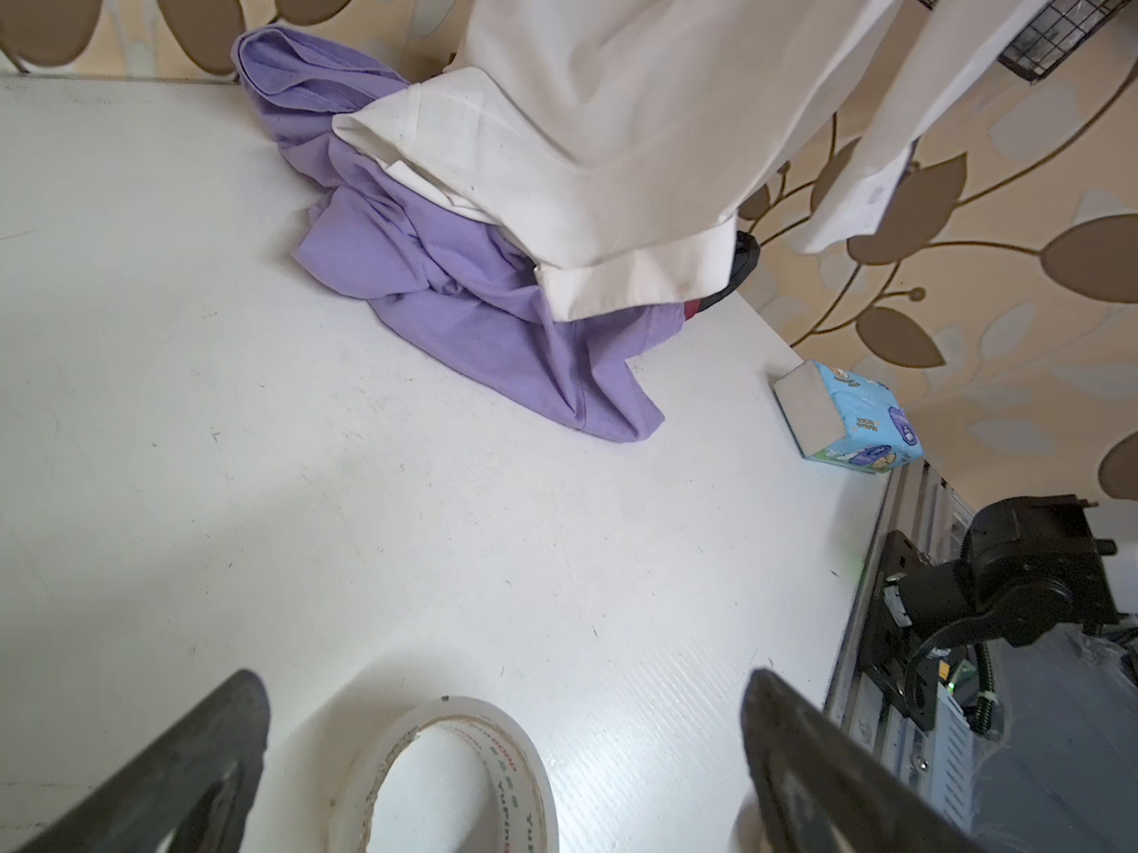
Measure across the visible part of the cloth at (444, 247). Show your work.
Actual size ~ 44.6 cm
Opposite edges: (240, 82), (660, 422)
Apparent size = sqrt((660 - 240)**2 + (422 - 82)**2) = 540 px
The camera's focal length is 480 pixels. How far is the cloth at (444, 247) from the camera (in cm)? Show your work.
Distance from the camera = focal length * actual size / apparent size = 480 * 44.6 / 540 = 39.6 cm
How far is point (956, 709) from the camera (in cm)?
41.7
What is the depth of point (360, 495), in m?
0.290
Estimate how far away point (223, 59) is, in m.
0.442
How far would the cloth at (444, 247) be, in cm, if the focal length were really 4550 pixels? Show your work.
Distance from the camera = focal length * actual size / apparent size = 4550 * 44.6 / 540 = 375.8 cm
